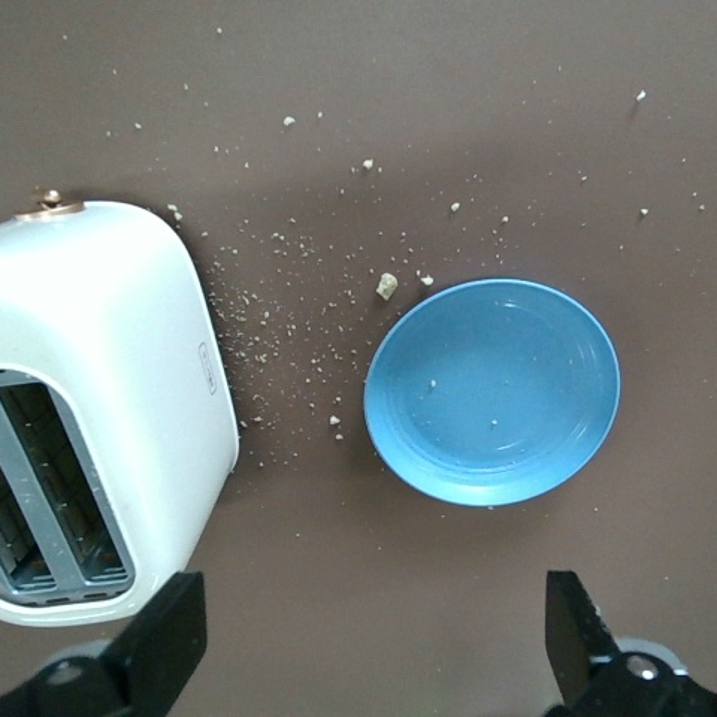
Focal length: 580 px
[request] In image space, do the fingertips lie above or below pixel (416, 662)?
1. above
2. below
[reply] 1
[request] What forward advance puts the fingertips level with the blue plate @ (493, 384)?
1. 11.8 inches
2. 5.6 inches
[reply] 1
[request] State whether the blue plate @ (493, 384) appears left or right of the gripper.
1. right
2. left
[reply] 1
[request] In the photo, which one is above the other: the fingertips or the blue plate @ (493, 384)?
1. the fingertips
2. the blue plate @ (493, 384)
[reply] 2
